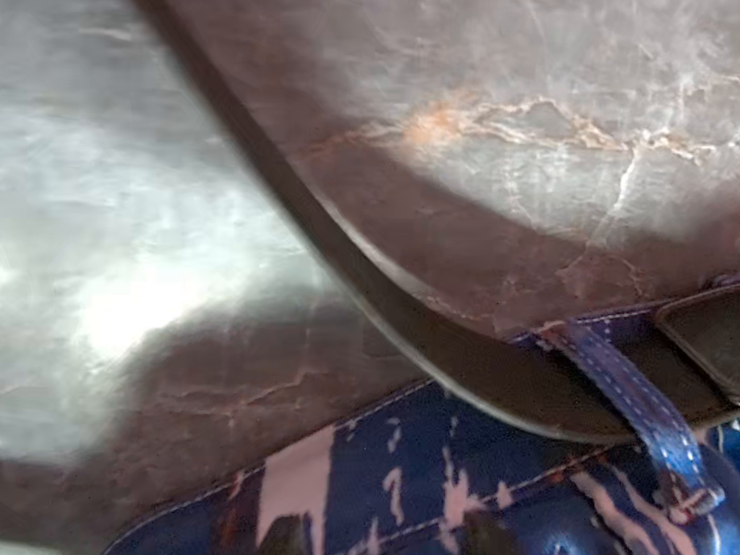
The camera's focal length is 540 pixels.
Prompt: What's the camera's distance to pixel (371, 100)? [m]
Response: 0.125 m

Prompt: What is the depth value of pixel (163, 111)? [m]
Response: 0.115 m

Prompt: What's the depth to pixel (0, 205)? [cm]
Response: 11.7 cm

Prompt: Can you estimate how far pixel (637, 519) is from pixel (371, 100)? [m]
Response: 0.112 m

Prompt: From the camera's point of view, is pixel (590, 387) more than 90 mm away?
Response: yep

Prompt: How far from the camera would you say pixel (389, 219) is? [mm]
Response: 141 mm

